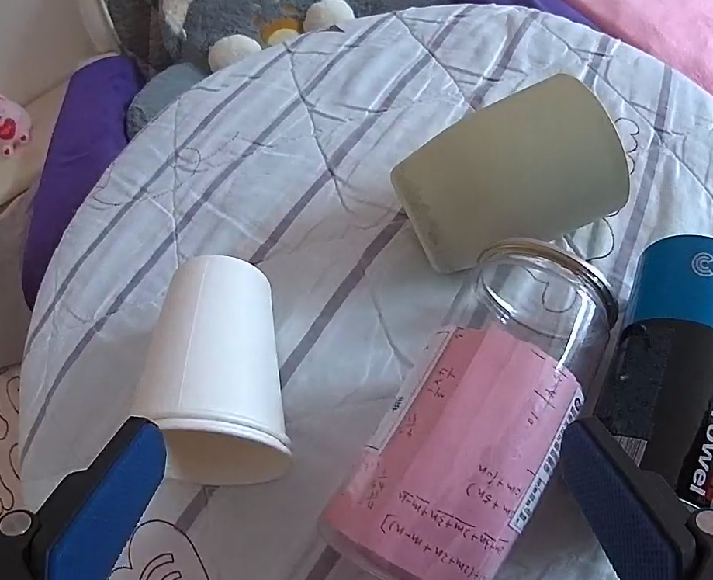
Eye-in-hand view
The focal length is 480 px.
sensor-to-white paper cup at (215, 362) distance	179 mm
the green cup at (513, 168) distance from lens	200 mm
the striped quilted cloth at (292, 145) observed depth	323 mm
range to the point at (507, 468)	141 mm
the point at (35, 351) distance to camera	280 mm
